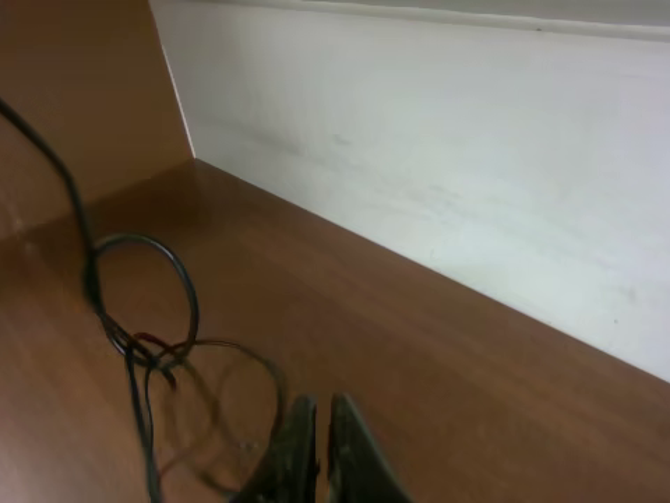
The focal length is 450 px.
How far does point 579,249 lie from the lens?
21.54 inches

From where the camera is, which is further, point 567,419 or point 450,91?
point 450,91

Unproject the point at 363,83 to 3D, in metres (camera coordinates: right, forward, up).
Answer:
(0.041, 0.655, 0.243)

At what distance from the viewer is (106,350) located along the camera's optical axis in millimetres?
640

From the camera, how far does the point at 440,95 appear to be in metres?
0.577

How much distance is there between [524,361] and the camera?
582 millimetres

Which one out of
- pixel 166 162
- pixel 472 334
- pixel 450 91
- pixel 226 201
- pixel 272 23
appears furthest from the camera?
pixel 166 162

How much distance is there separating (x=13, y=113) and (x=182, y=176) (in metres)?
0.348

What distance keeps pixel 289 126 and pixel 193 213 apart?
280mm

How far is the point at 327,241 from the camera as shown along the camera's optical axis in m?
0.820

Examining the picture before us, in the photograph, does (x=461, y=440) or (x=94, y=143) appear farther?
(x=94, y=143)

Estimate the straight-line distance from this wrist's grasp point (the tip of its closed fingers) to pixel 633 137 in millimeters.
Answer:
485

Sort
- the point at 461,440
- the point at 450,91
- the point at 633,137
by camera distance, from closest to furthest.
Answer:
the point at 633,137, the point at 461,440, the point at 450,91

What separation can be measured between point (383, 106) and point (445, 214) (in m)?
0.180

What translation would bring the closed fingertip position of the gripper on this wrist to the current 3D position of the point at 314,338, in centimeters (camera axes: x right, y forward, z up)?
(-2.6, 53.9, -8.7)

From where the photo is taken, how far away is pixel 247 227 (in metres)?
0.876

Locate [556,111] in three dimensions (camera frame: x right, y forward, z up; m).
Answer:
(0.237, 0.488, 0.151)

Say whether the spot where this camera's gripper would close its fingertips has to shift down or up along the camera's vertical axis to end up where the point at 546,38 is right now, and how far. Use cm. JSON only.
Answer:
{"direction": "up", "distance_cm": 25.1}

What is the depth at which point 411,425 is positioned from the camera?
0.521 meters

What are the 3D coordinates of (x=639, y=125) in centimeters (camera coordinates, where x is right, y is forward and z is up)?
(29.5, 44.1, 12.2)

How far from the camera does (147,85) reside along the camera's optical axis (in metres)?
1.012

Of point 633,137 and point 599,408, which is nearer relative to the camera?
point 633,137

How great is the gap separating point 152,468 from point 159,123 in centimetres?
81.6

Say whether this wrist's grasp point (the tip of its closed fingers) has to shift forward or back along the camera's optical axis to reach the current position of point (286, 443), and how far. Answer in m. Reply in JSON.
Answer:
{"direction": "back", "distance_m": 0.025}

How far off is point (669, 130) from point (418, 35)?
0.292 m

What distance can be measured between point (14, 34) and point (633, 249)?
3.412ft

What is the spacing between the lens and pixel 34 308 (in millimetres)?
723
